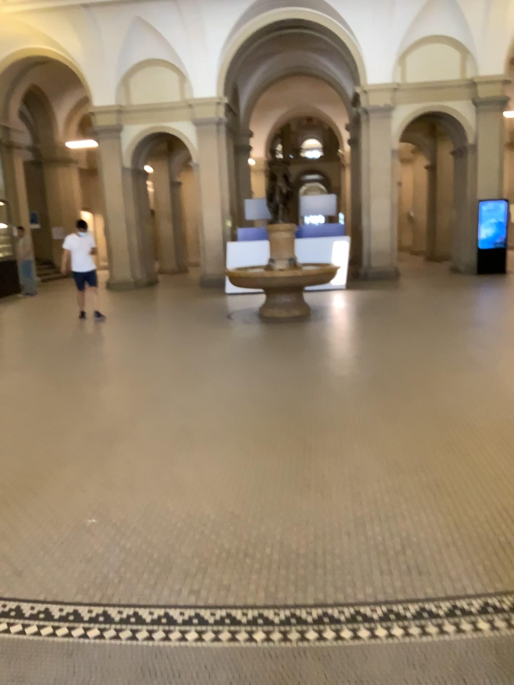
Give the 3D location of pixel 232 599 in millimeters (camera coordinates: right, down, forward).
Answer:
(-99, 1024, 2283)

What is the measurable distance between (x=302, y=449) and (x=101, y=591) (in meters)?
1.72

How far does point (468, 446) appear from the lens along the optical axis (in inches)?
145

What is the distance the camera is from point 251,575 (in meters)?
2.44

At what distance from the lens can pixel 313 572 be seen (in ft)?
8.00

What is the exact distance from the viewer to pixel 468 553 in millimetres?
2518

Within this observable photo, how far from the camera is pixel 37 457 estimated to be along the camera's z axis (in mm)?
3863

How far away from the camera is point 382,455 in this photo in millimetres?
3643

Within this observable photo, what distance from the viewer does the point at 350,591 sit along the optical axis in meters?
2.31

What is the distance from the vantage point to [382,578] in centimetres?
238

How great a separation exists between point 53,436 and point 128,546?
1793 mm

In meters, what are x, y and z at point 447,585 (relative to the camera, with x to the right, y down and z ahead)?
(0.76, 0.98, 2.31)

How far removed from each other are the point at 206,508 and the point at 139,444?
1.12 meters

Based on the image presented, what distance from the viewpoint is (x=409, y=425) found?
4.14m

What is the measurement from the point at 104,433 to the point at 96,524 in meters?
1.38

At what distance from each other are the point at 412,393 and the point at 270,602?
2.94m

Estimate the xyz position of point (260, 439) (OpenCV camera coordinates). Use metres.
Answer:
(0.01, 0.68, 4.02)
